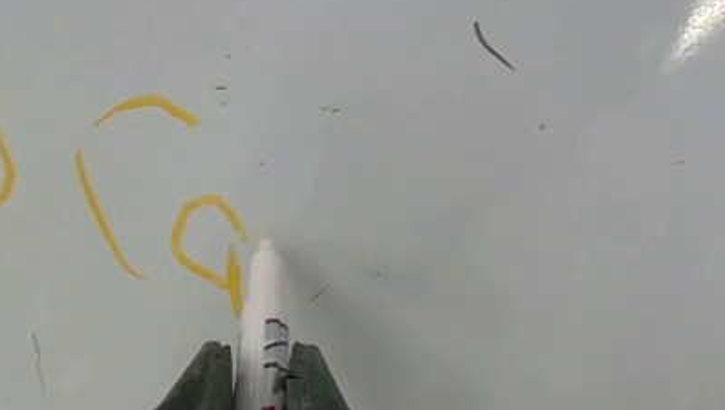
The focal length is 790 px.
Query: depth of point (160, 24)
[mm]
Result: approx. 185 millimeters
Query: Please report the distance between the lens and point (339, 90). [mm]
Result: approx. 184 millimeters
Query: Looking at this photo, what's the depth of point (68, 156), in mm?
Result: approx. 198 millimeters
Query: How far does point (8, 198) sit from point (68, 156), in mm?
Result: approx. 23 millimeters
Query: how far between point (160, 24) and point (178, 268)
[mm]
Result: approx. 62 millimeters
